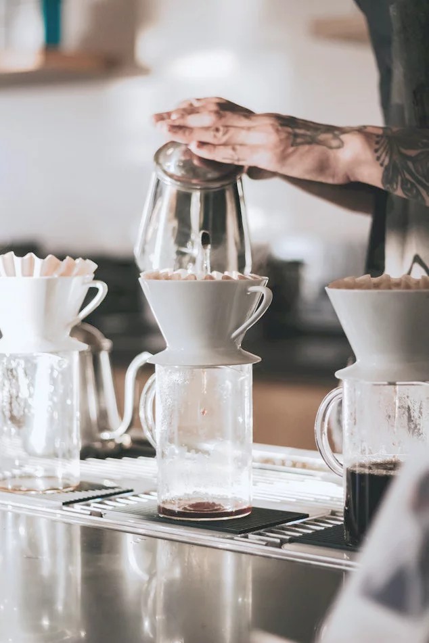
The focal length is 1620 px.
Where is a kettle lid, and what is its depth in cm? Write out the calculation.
Location: (193, 168)
Edge pixels: (153, 157), (236, 180)
Apparent size = √((236 - 153)² + (180 - 157)²) = 86 px
True size ≈ 9.7 cm
Depth = focal length × true size / apparent size = 1620 × 9.7 / 86 = 182.7 cm
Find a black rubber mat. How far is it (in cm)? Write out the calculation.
Location: (217, 525)
Edge pixels: (107, 508), (306, 516)
Apparent size = √((306 - 107)² + (516 - 508)²) = 199 px
True size ≈ 17.1 cm
Depth = focal length × true size / apparent size = 1620 × 17.1 / 199 = 139.2 cm
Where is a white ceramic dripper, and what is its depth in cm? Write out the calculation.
Location: (206, 319)
Edge pixels: (158, 323), (265, 311)
Apparent size = √((265 - 158)² + (323 - 311)²) = 108 px
True size ≈ 9.2 cm
Depth = focal length × true size / apparent size = 1620 × 9.2 / 108 = 138.0 cm
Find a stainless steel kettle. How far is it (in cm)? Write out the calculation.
Location: (193, 213)
Edge pixels: (178, 143), (212, 268)
Apparent size = √((212 - 178)² + (268 - 143)²) = 130 px
True size ≈ 15.0 cm
Depth = focal length × true size / apparent size = 1620 × 15.0 / 130 = 186.9 cm
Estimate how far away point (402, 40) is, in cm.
173.0
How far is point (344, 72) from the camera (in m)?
1.794
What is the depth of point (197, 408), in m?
1.402
